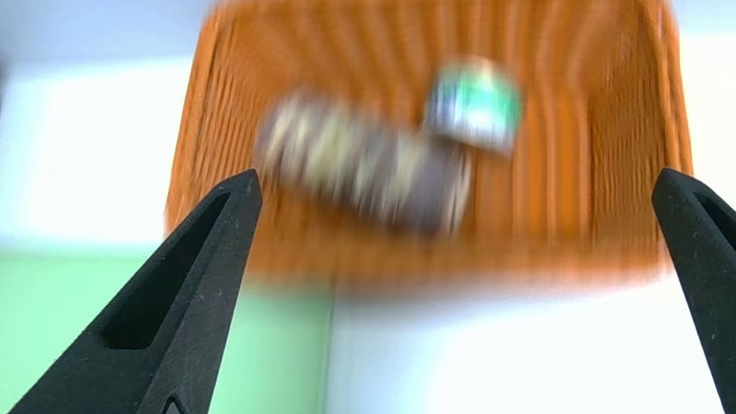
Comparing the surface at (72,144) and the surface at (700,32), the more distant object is the surface at (72,144).
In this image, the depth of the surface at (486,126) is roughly 37.6 cm.
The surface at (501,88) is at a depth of 38.1 cm.
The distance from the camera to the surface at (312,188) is 37.2 cm.
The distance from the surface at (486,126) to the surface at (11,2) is 36.3 cm.
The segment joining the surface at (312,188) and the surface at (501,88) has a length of 15.2 cm.
